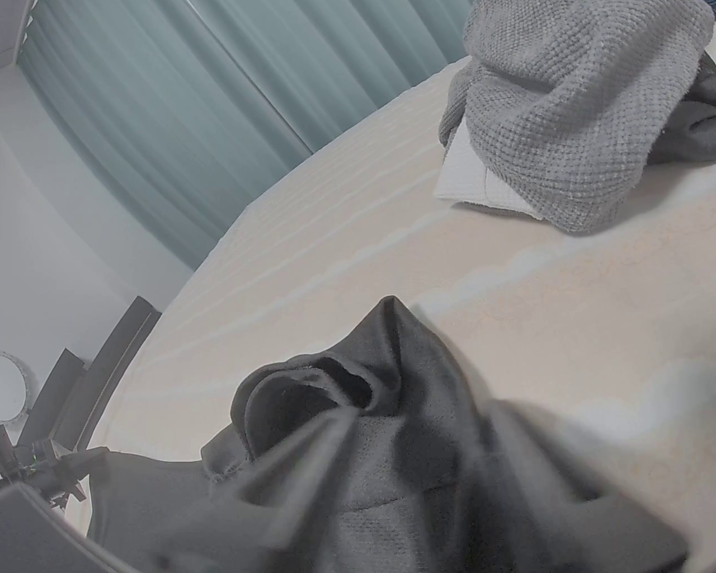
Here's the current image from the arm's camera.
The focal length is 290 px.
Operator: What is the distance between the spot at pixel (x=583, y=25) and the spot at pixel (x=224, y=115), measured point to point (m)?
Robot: 1.712 meters
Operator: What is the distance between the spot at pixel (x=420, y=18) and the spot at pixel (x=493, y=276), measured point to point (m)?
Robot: 1.279 meters
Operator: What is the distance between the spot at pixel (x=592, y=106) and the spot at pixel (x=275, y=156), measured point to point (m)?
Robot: 1.599 meters
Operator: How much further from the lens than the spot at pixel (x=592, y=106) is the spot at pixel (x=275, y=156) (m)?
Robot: 1.377 meters
